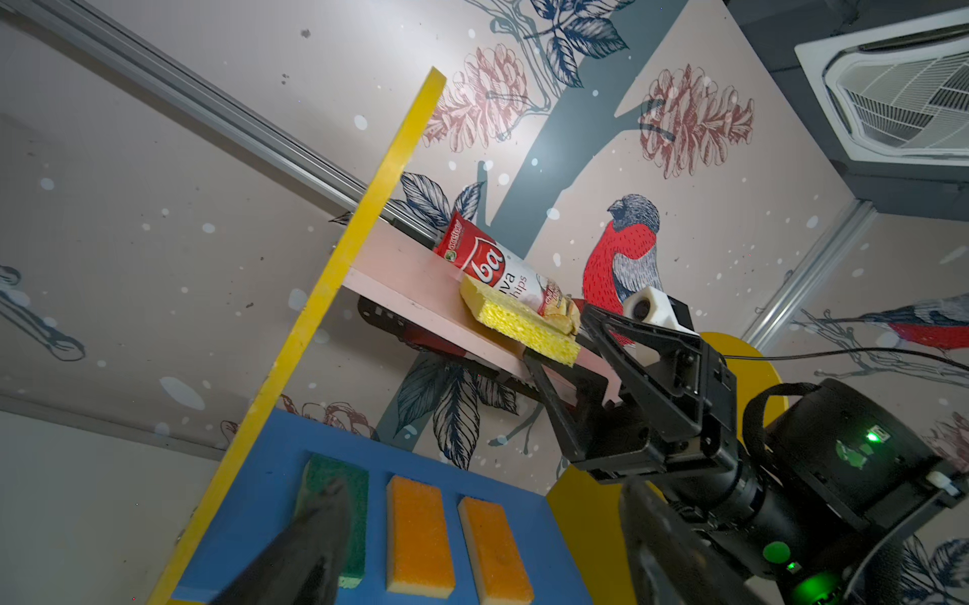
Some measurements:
Splitting the image down the middle and listing items per half, on which half's list, right or left, does the green sponge at (324,469) not appear? Answer in JSON.
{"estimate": "right"}
Would it be wrong to say the gripper is to the left of the yellow sponge at (419,549) in the wrist camera image? Answer in JSON.
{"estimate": "yes"}
If the camera pans left, does the green sponge at (324,469) leave the frame earlier or later than whatever is at the centre right now? Answer in JSON.
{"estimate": "later"}
